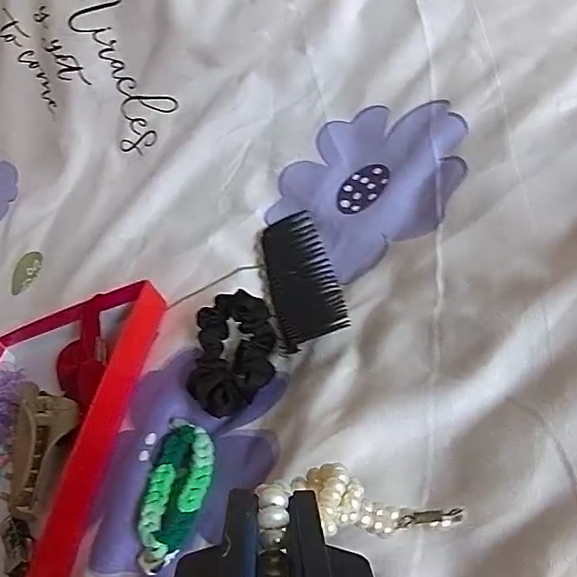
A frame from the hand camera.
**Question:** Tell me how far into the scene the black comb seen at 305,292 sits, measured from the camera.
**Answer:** 35.4 cm

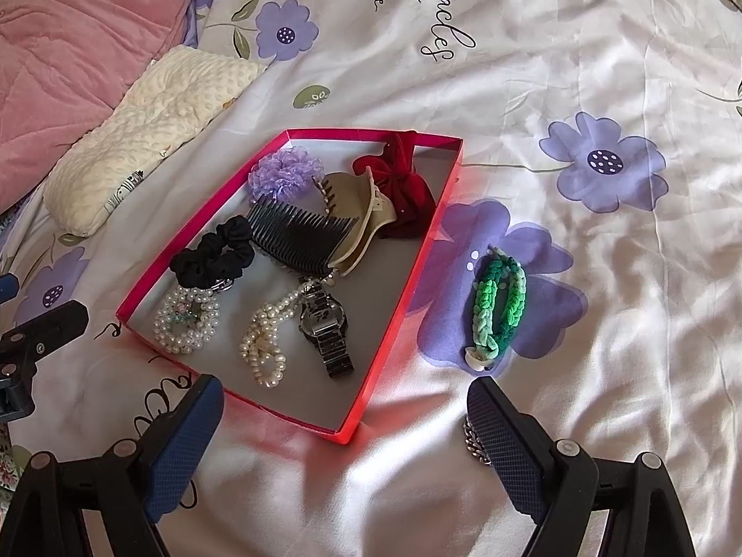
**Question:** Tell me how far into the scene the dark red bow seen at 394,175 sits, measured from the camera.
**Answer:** 28.3 cm

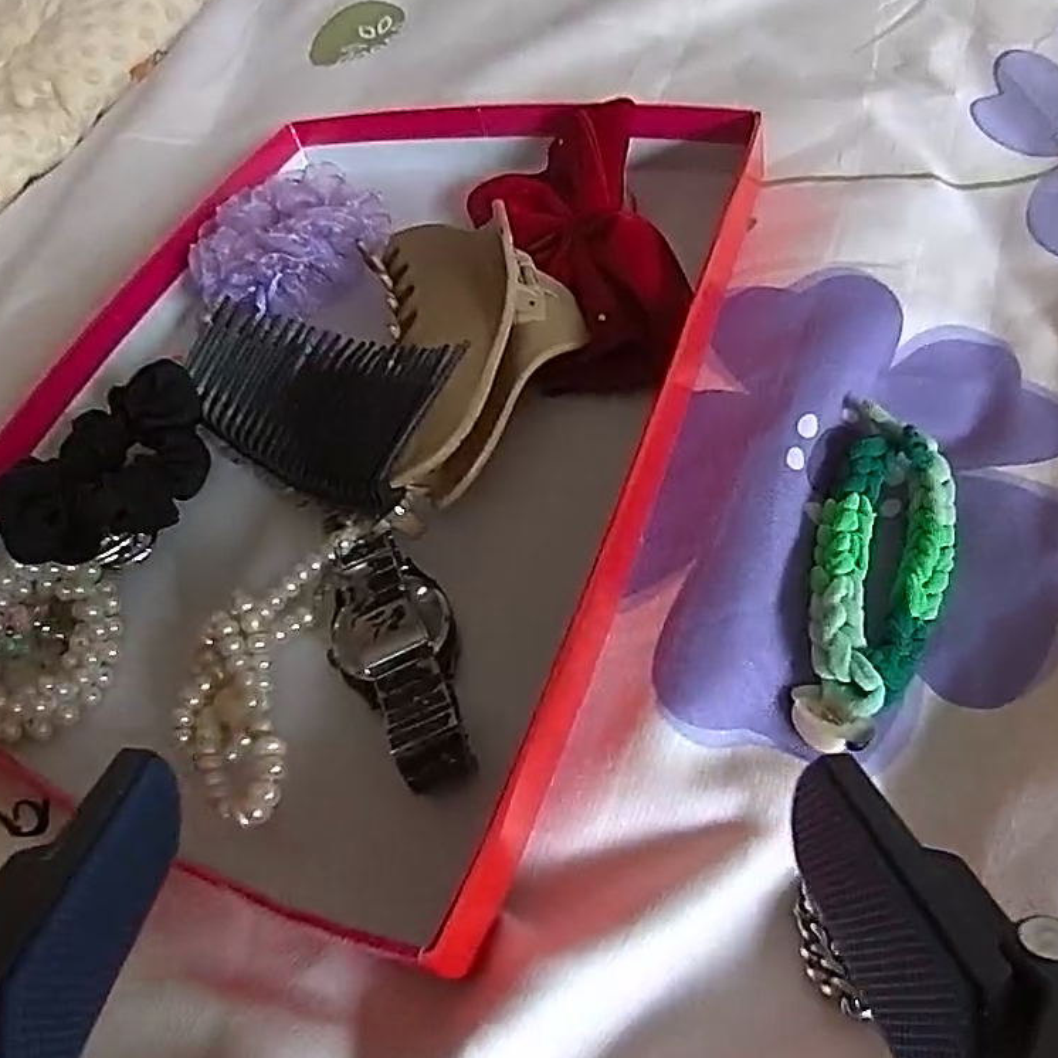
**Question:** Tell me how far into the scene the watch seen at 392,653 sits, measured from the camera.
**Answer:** 19.1 cm

